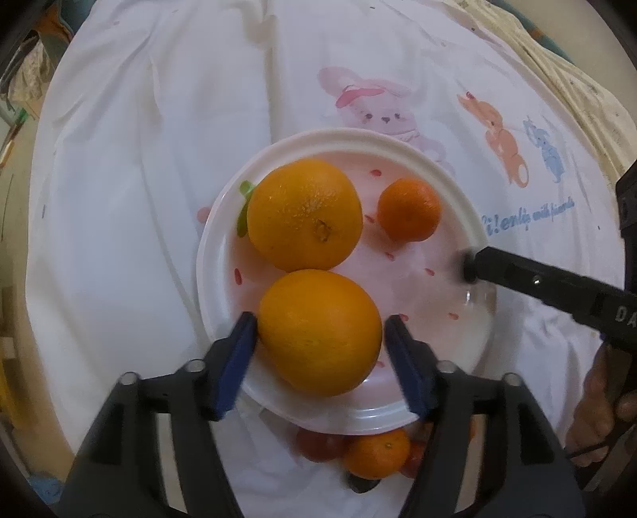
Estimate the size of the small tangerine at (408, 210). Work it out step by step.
Physical size: about 4.2 cm
Edges: (405, 177), (412, 242)
Size in pixels = sqrt((412 - 405)^2 + (242 - 177)^2) = 65 px
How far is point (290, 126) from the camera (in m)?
0.165
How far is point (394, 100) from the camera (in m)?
0.195
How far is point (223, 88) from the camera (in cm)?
15.9
